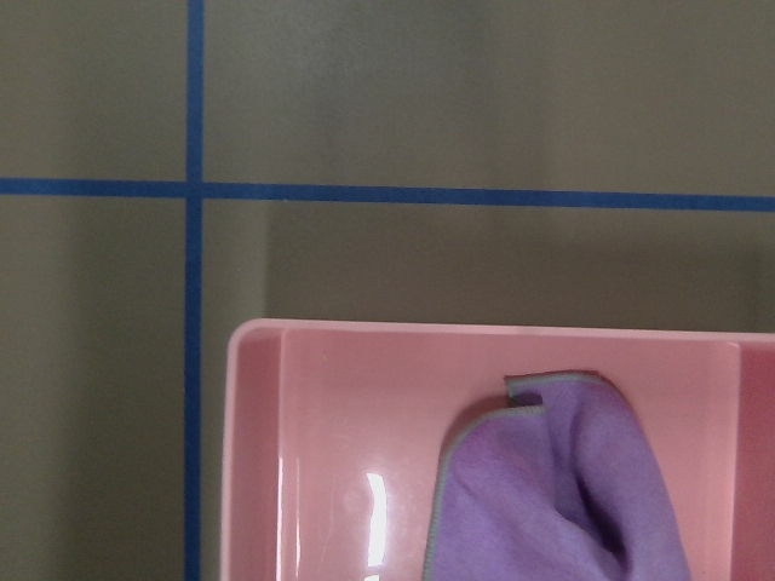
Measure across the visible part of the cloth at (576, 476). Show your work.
True size ≈ 12.8 cm
Edge pixels: (438, 476), (661, 476)
Size in pixels = 661 − 438 = 223 px
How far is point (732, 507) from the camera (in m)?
0.366
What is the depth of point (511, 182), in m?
0.356
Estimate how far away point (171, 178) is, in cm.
34.5
